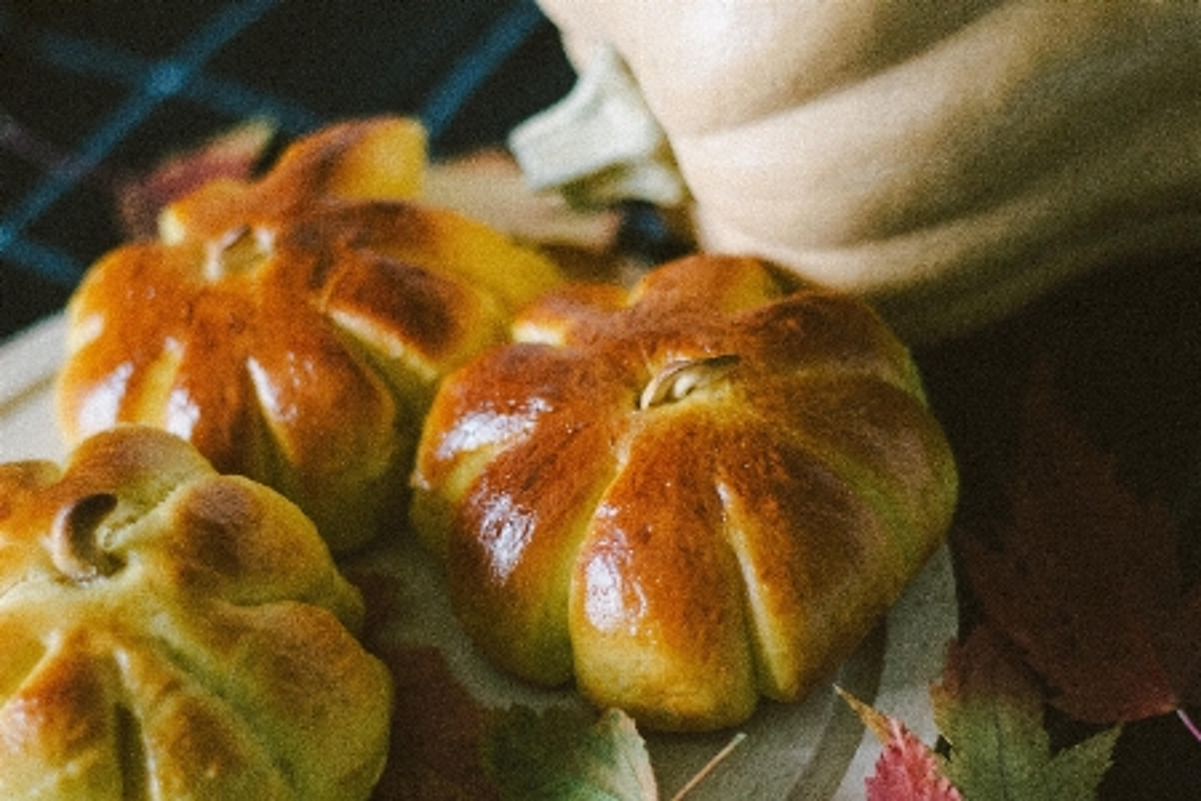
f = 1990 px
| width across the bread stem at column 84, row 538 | 0.9 cm |
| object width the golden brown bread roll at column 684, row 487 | 8.7 cm |
